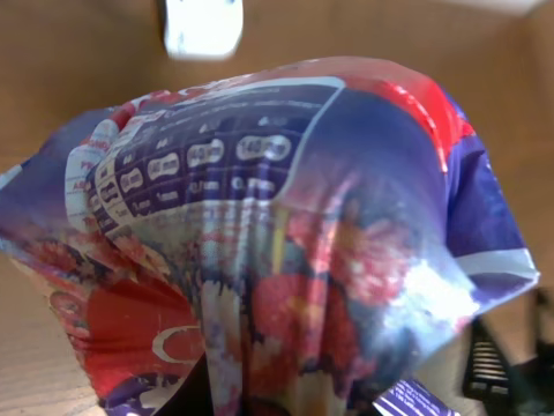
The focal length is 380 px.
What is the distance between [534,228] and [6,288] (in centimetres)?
80.6

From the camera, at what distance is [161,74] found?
17.10 inches

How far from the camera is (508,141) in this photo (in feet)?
2.311

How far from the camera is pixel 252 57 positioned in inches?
19.39

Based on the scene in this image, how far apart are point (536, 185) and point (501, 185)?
101mm

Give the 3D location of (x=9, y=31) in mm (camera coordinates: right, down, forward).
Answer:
(-274, -180, 371)

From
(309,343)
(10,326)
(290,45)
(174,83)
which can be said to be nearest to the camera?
(309,343)

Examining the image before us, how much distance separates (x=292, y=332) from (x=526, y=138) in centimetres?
83.7

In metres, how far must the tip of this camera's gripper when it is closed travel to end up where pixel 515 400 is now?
0.322

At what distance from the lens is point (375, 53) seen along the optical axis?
1.944ft

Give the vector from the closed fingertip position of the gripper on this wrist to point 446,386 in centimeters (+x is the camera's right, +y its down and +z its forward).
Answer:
(24.4, 21.9, 44.1)

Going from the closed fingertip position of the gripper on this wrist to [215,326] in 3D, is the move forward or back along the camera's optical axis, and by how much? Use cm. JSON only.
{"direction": "back", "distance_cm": 3.3}

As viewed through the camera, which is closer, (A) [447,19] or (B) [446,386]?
(B) [446,386]

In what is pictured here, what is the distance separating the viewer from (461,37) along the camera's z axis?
69.5 cm

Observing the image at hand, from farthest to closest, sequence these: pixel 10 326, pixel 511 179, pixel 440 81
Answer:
pixel 511 179 > pixel 440 81 > pixel 10 326

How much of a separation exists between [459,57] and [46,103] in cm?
66.5

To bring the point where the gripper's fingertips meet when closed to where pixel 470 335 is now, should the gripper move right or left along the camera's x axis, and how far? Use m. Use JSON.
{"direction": "right", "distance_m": 0.188}

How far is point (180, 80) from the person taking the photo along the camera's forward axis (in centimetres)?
44.3

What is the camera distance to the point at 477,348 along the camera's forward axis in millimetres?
350

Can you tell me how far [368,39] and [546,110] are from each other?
0.451 meters

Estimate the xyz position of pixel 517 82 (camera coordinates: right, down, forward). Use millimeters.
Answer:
(473, -247, 750)

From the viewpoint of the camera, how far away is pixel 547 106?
783mm

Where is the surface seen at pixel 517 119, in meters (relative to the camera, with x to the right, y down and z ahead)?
(0.460, -0.169, 0.728)

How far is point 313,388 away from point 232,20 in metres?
0.435

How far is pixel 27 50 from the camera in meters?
0.375

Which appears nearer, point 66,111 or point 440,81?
point 66,111

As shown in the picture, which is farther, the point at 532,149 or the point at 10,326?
the point at 532,149
